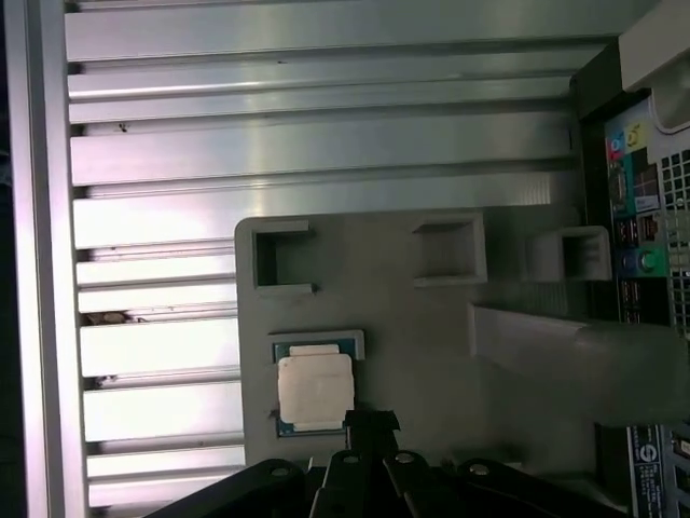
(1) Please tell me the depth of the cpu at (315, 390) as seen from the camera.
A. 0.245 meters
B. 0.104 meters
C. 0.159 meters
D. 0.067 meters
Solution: A.
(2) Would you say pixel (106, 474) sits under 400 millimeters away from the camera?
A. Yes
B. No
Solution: A.
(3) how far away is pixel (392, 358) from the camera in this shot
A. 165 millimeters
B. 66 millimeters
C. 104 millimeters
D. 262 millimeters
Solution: D.
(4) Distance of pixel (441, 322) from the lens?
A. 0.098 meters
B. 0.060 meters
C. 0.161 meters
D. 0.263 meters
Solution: D.
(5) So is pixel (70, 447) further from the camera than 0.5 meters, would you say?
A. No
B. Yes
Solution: A.
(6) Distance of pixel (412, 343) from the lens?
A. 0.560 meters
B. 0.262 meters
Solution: B.
